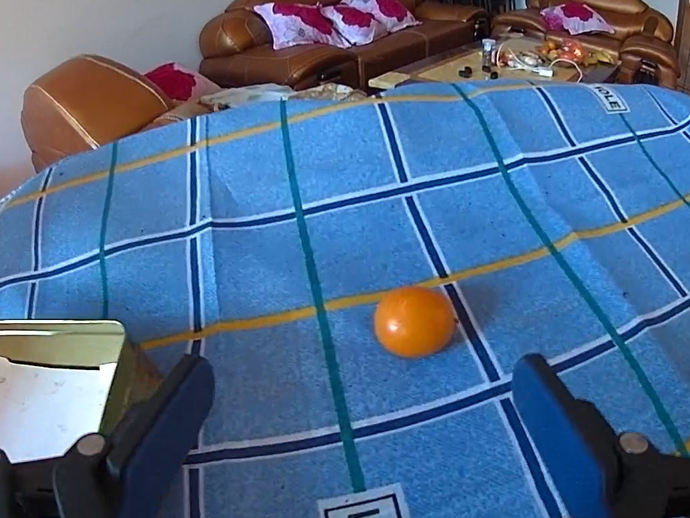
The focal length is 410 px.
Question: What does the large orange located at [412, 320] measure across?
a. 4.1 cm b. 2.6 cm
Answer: a

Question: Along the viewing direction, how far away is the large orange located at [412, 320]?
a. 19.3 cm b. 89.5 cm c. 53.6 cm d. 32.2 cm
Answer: a

